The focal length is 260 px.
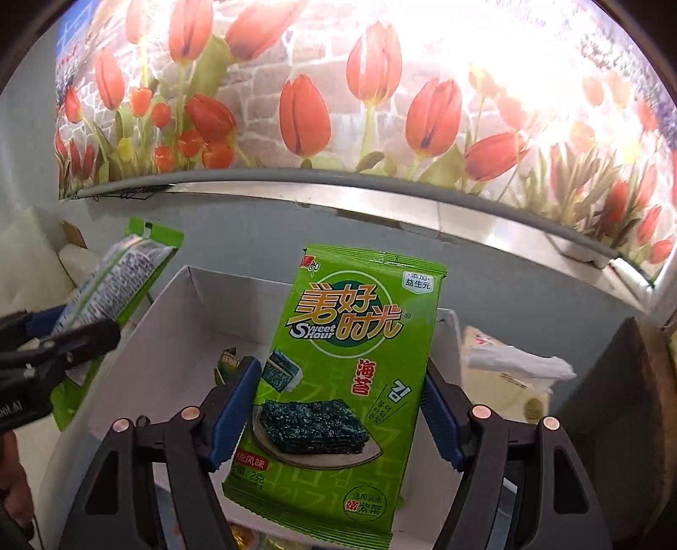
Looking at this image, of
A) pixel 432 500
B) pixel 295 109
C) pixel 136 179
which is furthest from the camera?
pixel 136 179

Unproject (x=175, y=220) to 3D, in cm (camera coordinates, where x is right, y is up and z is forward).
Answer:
(-31.3, 14.4, 43.1)

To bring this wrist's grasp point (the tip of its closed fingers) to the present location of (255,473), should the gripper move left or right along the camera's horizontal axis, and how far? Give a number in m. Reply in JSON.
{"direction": "left", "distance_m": 0.032}

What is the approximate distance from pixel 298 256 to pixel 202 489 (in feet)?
1.236

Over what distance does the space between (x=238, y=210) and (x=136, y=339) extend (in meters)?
0.262

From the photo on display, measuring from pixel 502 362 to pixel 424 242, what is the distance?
0.195m

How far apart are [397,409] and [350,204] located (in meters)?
0.304

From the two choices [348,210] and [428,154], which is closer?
[428,154]

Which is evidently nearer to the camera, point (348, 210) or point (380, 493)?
point (380, 493)

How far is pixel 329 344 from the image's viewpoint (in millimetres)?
110

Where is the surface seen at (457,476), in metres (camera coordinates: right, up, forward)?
(0.082, -0.122, 0.127)

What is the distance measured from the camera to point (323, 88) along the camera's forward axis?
0.215 meters

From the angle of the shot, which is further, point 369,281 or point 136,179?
point 136,179

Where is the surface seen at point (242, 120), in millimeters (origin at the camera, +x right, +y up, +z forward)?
(-112, 211, 254)

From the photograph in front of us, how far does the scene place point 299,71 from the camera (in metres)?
0.203

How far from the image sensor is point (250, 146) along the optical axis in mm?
279

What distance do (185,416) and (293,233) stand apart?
0.337 m

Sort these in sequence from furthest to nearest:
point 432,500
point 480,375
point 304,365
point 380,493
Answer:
1. point 480,375
2. point 432,500
3. point 304,365
4. point 380,493

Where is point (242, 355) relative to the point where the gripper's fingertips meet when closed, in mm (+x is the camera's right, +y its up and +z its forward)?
(-118, -43, 182)

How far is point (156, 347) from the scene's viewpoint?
0.220 meters

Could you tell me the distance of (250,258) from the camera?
43.8cm

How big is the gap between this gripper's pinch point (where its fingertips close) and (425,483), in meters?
0.155

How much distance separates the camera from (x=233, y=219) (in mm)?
394

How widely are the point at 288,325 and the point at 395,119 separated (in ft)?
0.807

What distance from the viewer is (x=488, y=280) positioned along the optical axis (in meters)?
0.329

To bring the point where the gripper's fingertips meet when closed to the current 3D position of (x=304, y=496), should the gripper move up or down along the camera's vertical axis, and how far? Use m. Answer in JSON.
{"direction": "down", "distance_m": 0.042}

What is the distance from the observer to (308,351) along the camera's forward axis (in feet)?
0.359
